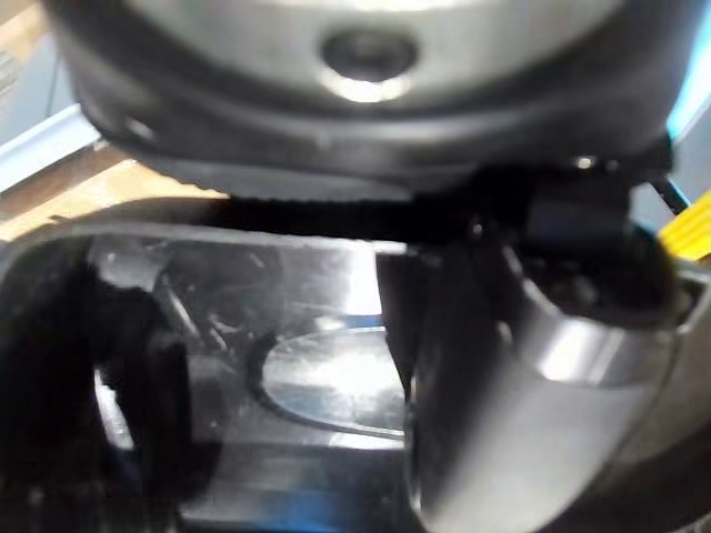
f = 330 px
the spot at (161, 314) behind the spot at (149, 203) (depth): 8.3 centimeters
spatial distance the spot at (151, 230) to the spot at (468, 420): 10.4 centimeters
the spot at (206, 291) to the spot at (161, 314) dist: 2.7 centimeters
depth to the spot at (613, 61): 4.0 centimeters
how much farther the spot at (44, 478) is than the spot at (151, 230): 3.6 centimeters
the spot at (468, 420) or the spot at (206, 291) nearer camera: The spot at (468, 420)
